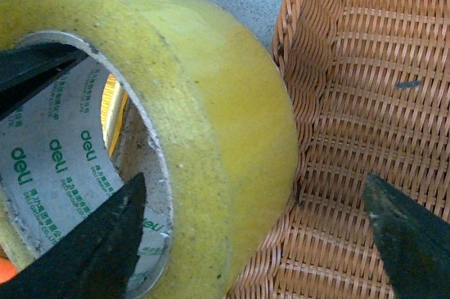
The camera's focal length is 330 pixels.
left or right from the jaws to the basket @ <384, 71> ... right
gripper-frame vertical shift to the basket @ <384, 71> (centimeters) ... down: 2.9
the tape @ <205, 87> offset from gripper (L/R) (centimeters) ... left: 1.1
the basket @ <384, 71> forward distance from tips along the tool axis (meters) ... 0.150
